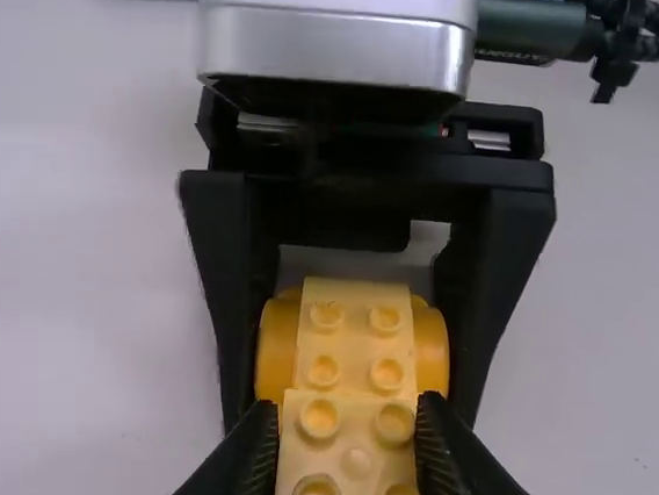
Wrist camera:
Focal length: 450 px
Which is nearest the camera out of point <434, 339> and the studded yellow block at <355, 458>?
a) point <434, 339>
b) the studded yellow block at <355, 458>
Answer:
b)
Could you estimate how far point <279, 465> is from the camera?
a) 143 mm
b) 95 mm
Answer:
b)
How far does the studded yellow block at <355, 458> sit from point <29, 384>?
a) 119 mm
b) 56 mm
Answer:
a)
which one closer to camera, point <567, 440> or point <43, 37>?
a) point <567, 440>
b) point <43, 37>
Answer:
a)
